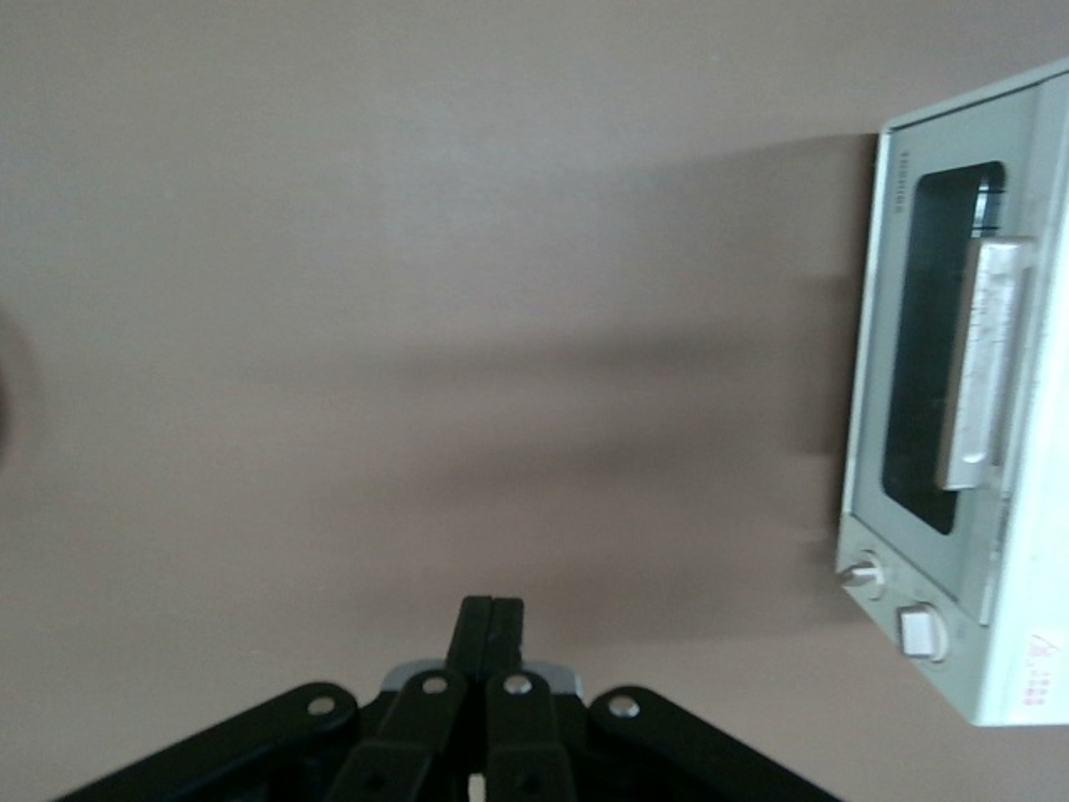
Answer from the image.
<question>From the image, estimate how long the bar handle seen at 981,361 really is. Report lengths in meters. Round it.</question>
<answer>0.14 meters</answer>
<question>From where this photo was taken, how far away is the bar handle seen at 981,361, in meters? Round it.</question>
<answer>0.33 meters</answer>
